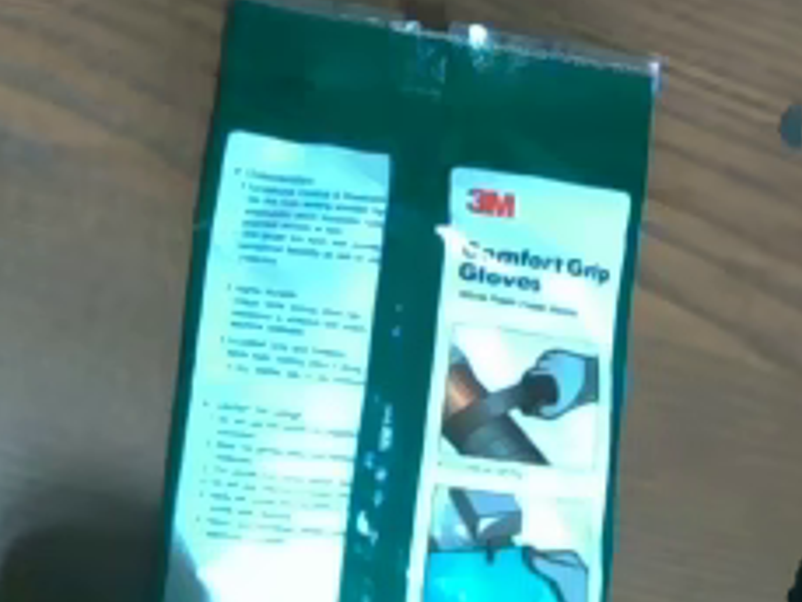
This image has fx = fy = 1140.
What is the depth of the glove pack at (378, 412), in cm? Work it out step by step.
True size ≈ 13.8 cm
Endpoints: (179, 394), (622, 434)
Apparent size = √((622 - 179)² + (434 - 394)²) = 445 px
Depth = focal length × true size / apparent size = 1140 × 13.8 / 445 = 35.4 cm
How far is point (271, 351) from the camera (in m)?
0.334
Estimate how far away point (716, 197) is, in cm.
37.6
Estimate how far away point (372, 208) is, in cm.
34.6
